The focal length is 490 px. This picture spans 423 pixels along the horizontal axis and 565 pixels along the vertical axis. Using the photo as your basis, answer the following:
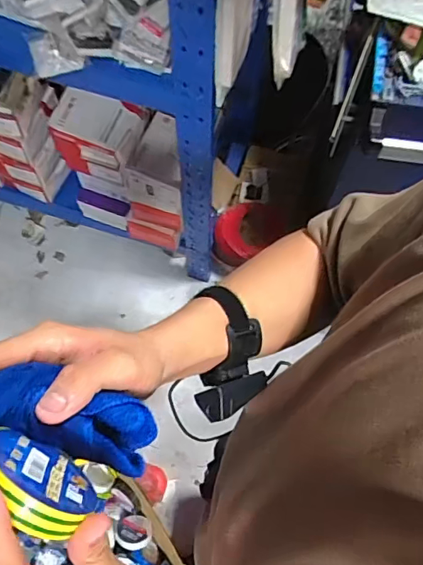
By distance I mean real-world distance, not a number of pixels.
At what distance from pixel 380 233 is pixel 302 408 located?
146 mm

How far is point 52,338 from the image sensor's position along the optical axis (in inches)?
11.76

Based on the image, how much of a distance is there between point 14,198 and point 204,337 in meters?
1.51

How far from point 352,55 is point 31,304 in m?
1.29

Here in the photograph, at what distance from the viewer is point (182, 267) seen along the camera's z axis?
1821 millimetres

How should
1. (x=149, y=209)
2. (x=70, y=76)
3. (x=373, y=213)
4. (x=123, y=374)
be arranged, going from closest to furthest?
(x=123, y=374) → (x=373, y=213) → (x=70, y=76) → (x=149, y=209)

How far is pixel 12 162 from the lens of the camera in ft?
4.91

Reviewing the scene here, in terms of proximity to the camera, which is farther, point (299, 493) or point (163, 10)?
point (163, 10)

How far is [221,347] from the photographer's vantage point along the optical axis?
1.296ft

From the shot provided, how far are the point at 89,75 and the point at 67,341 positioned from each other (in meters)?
0.88

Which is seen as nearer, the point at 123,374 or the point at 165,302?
the point at 123,374

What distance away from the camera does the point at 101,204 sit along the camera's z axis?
1.61m

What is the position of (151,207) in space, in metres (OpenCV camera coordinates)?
(-0.173, -0.199, 1.442)

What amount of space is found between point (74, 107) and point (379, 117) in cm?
71.9

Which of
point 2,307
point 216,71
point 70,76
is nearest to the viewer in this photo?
point 216,71

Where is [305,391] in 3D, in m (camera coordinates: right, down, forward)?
(0.073, 0.087, 0.369)

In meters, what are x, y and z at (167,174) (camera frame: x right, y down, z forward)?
(-0.118, -0.268, 1.344)

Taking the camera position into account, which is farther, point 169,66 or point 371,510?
point 169,66

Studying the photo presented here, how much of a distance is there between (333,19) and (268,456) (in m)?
2.17

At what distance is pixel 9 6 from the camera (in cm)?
106.9

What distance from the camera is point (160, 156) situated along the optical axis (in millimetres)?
1393

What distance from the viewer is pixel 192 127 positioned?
1095mm

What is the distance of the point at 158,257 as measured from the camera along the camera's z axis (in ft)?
6.02
